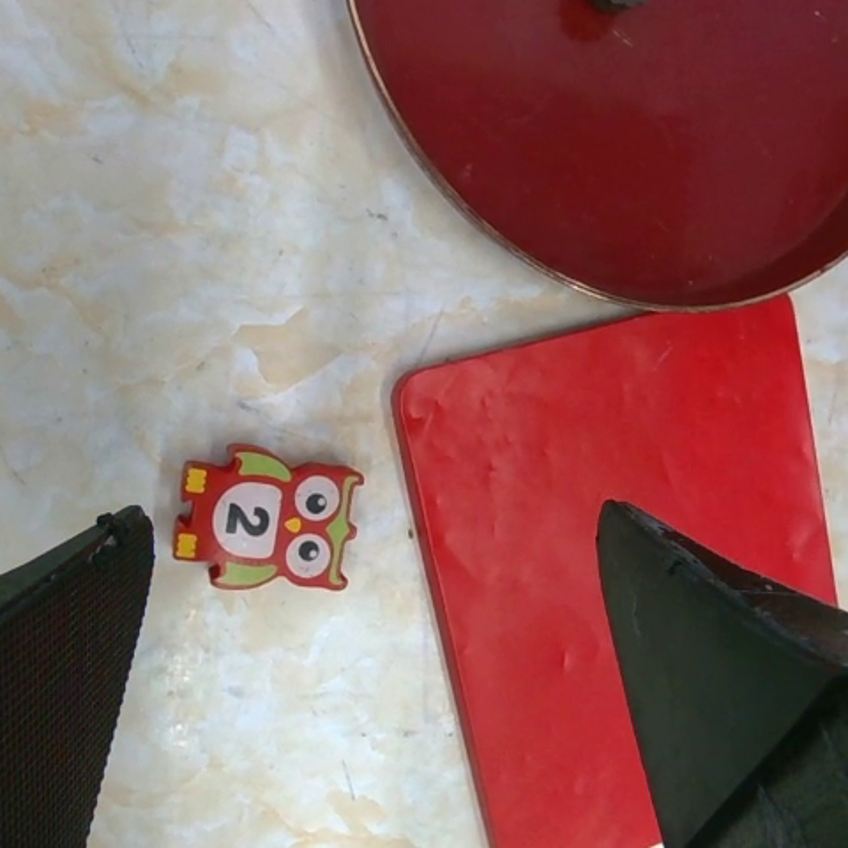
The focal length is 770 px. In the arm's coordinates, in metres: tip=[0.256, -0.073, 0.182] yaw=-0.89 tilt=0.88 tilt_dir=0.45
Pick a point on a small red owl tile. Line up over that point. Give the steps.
Small red owl tile: at (265, 529)
Going straight down, the gripper lands at: (272, 466)
Offset right in the picture ≈ -0.002 m
Offset up in the picture ≈ -0.025 m
Picture right, in the arm's axes = (cos(yaw), sin(yaw)) = (cos(-0.89), sin(-0.89)) = (0.629, -0.777)
Picture up, in the arm's axes = (-sin(yaw), cos(yaw)) = (0.777, 0.629)
Move = offset right × picture right + offset up × picture up = -0.002 × (0.629, -0.777) + (-0.025) × (0.777, 0.629) = (-0.021, -0.014) m
New position = tip + move = (0.256, -0.073) + (-0.021, -0.014) = (0.235, -0.087) m
Length of the move = √((-0.021)² + (-0.014)²) = 0.025 m
Lined up before moving (within 0.02 m)? 0.025 ≥ 0.02, so no
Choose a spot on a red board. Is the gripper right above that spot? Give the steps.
Red board: at (645, 410)
Going straight down, the gripper lands at: (272, 466)
Offset right in the picture ≈ 0.171 m
Offset up in the picture ≈ 0.021 m
Picture right, in the arm's axes = (cos(yaw), sin(yaw)) = (cos(-0.89), sin(-0.89)) = (0.629, -0.777)
Picture up, in the arm's axes = (-sin(yaw), cos(yaw)) = (0.777, 0.629)
Move = offset right × picture right + offset up × picture up = 0.171 × (0.629, -0.777) + 0.021 × (0.777, 0.629) = (0.124, -0.120) m
New position = tip + move = (0.256, -0.073) + (0.124, -0.120) = (0.380, -0.193) m
Length of the move = √(0.124² + (-0.120)²) = 0.173 m
Lined up (within 0.02 m)? 0.173 ≥ 0.02, so no
